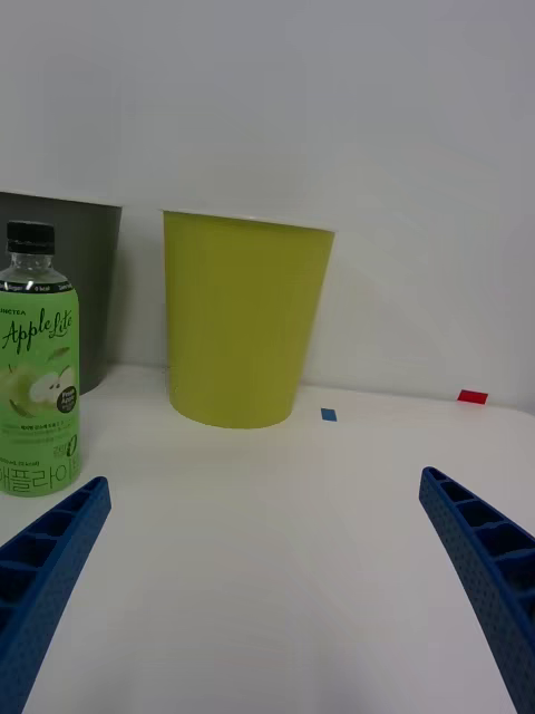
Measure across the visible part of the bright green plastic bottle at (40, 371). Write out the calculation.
Physical span ≈ 20.6 cm
Endpoints: (40, 223), (40, 495)
Span in the image = 495 - 223 = 272 px
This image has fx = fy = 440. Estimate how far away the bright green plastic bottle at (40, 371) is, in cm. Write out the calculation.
Depth = focal length * physical span / span in the image = 440 * 20.6 / 272 = 33.3 cm
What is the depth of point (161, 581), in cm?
28.0
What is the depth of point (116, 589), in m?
0.269
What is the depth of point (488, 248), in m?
0.599
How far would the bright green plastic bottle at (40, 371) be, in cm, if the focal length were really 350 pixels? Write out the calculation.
Depth = focal length * physical span / span in the image = 350 * 20.6 / 272 = 26.5 cm
